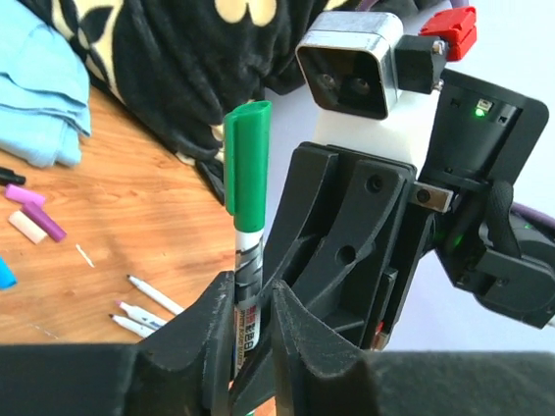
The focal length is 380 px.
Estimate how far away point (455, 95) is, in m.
0.207
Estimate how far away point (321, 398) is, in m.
0.051
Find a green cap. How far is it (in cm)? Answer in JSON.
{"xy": [247, 123], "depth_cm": 11.2}
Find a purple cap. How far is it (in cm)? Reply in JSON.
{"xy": [31, 210], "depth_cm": 33.2}
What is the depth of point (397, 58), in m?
0.159
